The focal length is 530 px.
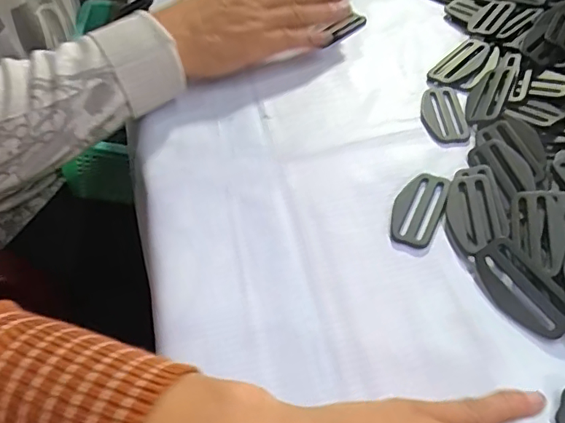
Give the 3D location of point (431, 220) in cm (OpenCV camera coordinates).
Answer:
(9.2, 0.5, 32.6)

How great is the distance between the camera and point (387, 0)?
1.747 feet

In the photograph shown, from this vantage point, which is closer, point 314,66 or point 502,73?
point 502,73

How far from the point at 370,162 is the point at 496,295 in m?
0.125

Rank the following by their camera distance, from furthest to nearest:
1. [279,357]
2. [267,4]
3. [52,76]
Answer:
[267,4] → [52,76] → [279,357]

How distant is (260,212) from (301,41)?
187 millimetres

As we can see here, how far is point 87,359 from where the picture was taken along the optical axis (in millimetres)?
218

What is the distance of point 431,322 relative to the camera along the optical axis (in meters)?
0.282

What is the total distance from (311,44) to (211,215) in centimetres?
20.2

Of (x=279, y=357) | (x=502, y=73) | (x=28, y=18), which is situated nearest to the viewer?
(x=279, y=357)

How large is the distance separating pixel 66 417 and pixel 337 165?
23.2 cm

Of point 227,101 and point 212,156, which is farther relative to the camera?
point 227,101

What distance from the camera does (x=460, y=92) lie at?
412 mm

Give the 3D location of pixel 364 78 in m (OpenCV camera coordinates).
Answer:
(0.068, -0.110, 0.438)

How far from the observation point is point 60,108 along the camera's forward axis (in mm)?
361

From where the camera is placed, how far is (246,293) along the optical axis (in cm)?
29.9

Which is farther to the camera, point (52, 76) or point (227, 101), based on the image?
point (227, 101)

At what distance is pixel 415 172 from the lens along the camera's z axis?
0.354 meters

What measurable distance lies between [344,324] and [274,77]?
242mm

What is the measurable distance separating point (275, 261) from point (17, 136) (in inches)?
7.54

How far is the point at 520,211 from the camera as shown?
0.318m

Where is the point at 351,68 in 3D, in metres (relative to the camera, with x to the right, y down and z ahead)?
(0.058, -0.122, 0.452)

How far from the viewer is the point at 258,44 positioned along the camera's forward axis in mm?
436
